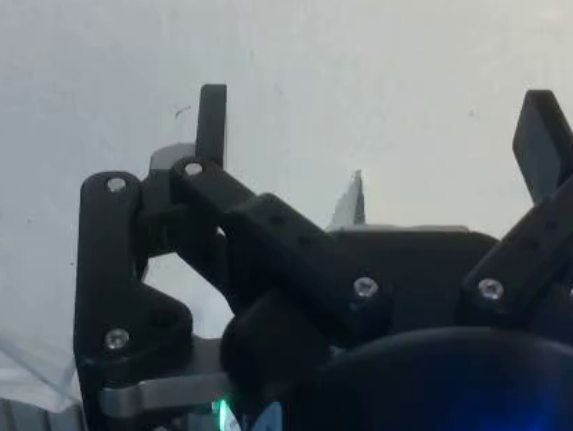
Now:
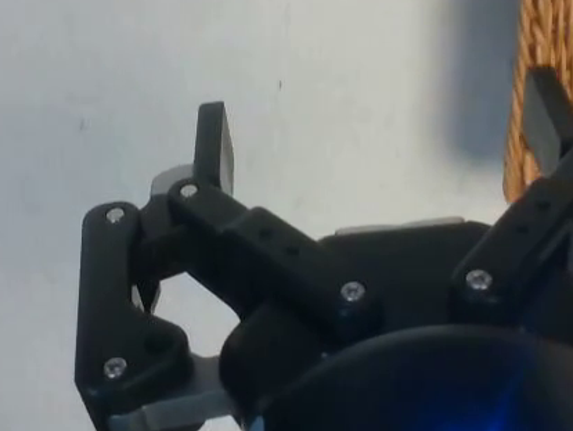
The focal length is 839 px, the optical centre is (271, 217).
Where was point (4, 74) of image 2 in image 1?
out of view
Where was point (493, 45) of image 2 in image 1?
out of view
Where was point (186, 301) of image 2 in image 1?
[179, 30]
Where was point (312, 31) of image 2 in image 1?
out of view
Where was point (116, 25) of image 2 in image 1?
out of view
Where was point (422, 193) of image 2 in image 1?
out of view
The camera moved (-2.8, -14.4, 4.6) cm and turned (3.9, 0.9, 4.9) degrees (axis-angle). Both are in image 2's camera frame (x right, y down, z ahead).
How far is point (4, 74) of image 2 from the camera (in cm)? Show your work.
Match in image 1: out of view, so can't triangulate
Estimated depth ≈ 45.3 cm
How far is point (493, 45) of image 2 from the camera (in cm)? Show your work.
Match in image 1: out of view, so can't triangulate
Estimated depth ≈ 45.3 cm
